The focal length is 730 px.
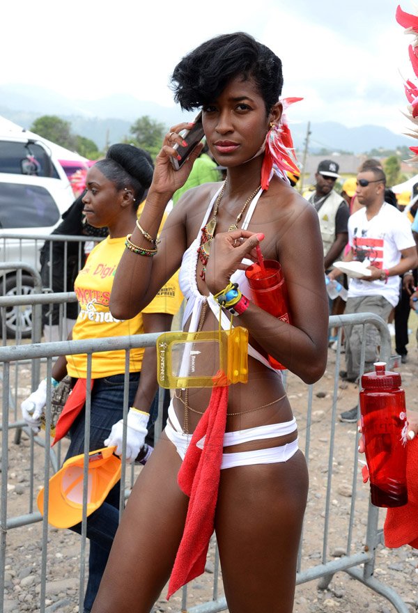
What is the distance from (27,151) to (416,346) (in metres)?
5.60

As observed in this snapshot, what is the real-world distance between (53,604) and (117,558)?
1.58 meters

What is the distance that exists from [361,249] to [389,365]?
10.8 feet

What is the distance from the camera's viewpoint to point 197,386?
2041 mm

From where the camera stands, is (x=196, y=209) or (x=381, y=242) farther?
(x=381, y=242)

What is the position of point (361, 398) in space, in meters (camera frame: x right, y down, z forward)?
(0.46, 0.28, 2.21)

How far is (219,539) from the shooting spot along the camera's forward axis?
206cm

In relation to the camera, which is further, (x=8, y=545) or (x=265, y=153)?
(x=8, y=545)

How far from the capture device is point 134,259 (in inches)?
83.6

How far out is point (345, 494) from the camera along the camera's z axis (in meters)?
4.80

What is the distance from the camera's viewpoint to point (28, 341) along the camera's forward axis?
7.50 metres

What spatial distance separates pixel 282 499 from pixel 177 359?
1.59ft

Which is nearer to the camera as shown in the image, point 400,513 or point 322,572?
point 400,513

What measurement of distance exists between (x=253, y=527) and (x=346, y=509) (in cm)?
282

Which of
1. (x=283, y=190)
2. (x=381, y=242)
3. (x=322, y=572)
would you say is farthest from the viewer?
(x=381, y=242)

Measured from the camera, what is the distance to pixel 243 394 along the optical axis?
6.61 feet

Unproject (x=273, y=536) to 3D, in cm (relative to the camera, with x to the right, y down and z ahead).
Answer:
(18, 62, 199)

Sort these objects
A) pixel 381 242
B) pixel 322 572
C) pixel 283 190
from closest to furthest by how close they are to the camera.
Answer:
pixel 283 190, pixel 322 572, pixel 381 242

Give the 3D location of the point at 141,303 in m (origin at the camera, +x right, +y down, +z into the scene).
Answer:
(-0.20, -0.01, 2.21)

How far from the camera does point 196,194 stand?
2271 millimetres

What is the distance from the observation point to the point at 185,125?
2.05 meters

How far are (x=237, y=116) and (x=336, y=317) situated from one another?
1.46 m

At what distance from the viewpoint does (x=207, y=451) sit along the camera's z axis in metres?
1.97
